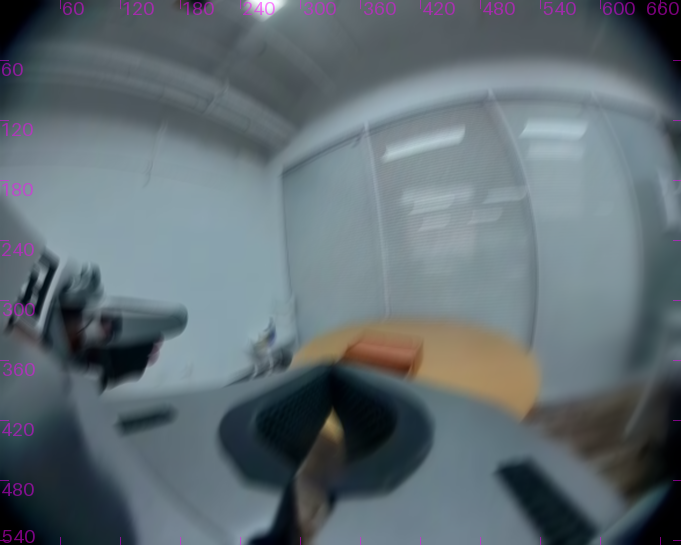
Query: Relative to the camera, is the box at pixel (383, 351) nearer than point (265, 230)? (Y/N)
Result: Y
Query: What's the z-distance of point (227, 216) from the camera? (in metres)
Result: 1.65 m
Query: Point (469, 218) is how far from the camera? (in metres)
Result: 1.03 m
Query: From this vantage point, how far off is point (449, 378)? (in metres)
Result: 0.45 m
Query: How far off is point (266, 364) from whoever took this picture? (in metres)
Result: 1.89 m
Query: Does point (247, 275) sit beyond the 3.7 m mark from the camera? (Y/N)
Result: N
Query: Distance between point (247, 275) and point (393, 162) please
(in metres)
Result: 1.82 m
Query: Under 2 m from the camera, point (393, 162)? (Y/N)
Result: Y
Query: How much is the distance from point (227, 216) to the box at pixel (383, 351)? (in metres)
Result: 1.94 m
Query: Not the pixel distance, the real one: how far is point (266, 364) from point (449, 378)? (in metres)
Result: 2.07 m
